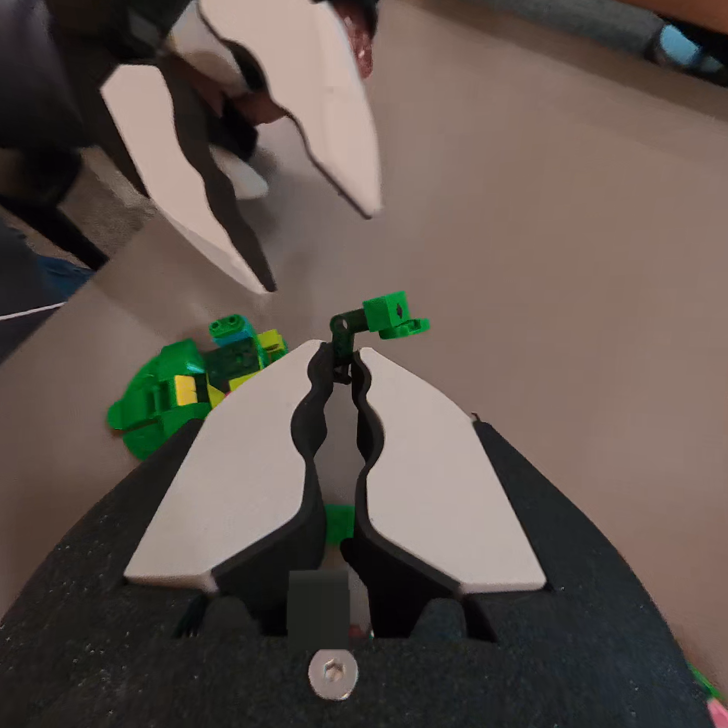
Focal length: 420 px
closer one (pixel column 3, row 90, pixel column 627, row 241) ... pixel column 627, row 241
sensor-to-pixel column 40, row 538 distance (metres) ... 0.202
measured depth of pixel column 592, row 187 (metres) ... 0.219
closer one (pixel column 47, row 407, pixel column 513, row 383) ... pixel column 513, row 383
